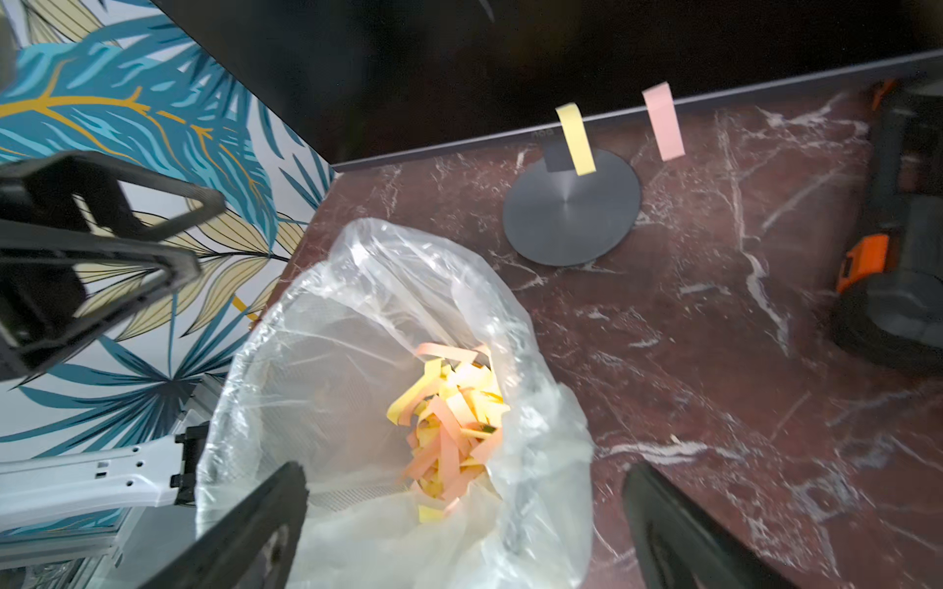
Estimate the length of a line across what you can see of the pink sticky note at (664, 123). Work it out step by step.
Physical size ≈ 7.2 cm
Opposite edges: (654, 86), (675, 157)
Size in the image = sqrt((675 - 654)^2 + (157 - 86)^2) = 74 px
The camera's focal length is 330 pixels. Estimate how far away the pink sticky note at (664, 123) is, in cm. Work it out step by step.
Depth = focal length * physical size / size in the image = 330 * 7.2 / 74 = 32.1 cm
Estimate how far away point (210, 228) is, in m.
0.660
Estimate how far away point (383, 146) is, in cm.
41.1
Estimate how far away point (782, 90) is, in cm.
26.7
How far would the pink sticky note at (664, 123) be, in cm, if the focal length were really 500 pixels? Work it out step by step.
Depth = focal length * physical size / size in the image = 500 * 7.2 / 74 = 48.6 cm
